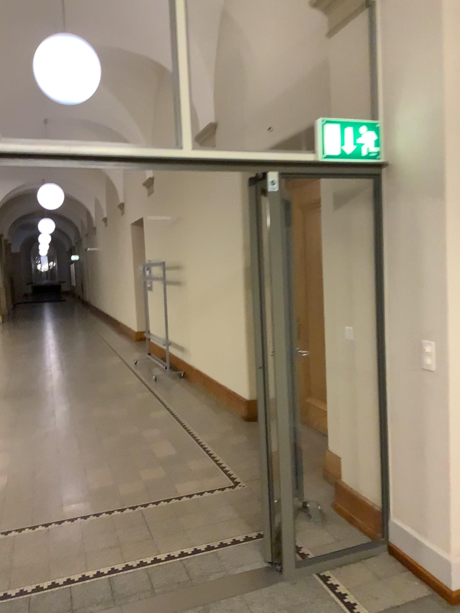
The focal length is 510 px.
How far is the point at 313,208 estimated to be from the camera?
379 centimetres

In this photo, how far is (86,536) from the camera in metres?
3.15

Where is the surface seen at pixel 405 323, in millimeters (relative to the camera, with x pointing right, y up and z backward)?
(906, -121, -2615)

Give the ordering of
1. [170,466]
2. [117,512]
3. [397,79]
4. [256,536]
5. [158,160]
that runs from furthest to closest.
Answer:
[170,466], [117,512], [256,536], [397,79], [158,160]

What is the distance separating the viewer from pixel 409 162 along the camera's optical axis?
2.49 metres

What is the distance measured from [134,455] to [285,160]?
119 inches

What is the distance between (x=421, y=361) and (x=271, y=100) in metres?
2.76

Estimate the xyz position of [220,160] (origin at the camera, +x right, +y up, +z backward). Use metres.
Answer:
(-0.04, 0.66, -2.42)

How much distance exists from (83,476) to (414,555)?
255 centimetres

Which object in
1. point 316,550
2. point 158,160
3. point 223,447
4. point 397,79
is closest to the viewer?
point 158,160

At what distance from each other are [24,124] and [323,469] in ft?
7.63

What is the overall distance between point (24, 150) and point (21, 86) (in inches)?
11.1

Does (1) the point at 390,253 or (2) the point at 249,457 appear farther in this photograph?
(2) the point at 249,457

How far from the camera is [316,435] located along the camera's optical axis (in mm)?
2768

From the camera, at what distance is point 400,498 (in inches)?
109

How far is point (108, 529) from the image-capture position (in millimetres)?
3230

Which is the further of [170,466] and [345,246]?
[170,466]

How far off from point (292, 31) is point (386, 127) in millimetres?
1734

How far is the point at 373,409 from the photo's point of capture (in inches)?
114

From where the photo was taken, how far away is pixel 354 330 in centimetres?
302

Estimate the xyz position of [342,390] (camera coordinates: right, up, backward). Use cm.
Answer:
(71, -57, -318)

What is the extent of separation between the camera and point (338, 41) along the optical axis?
9.80 feet

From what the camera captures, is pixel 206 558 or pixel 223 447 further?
pixel 223 447
